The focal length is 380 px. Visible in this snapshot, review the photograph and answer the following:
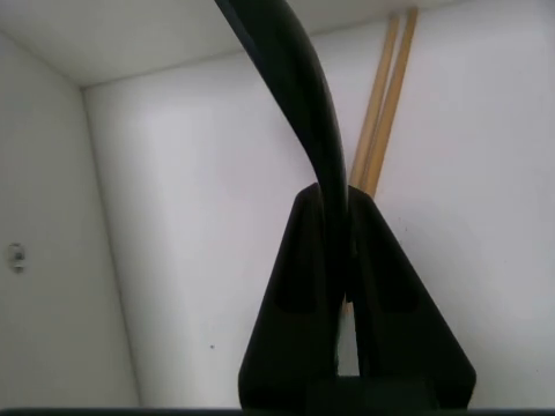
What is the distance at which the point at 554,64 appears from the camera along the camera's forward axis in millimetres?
181

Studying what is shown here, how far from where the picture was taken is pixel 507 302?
17.8 cm

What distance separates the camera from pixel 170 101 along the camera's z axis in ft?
0.701

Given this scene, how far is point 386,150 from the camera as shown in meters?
0.193

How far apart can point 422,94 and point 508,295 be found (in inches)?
4.35

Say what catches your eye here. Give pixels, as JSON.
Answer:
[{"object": "black spoon", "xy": [287, 81]}]

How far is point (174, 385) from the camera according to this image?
206mm

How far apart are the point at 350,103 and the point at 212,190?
3.46 inches

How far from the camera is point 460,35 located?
7.47 inches

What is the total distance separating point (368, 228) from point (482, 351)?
0.427 feet

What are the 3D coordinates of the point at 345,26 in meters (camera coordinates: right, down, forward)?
(0.036, -0.096, 0.196)

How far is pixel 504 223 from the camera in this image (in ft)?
0.591

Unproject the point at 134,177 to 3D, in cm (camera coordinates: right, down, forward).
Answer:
(-7.8, -1.7, 21.6)

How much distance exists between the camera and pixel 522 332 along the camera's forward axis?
17.6cm

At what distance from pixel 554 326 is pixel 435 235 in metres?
0.072
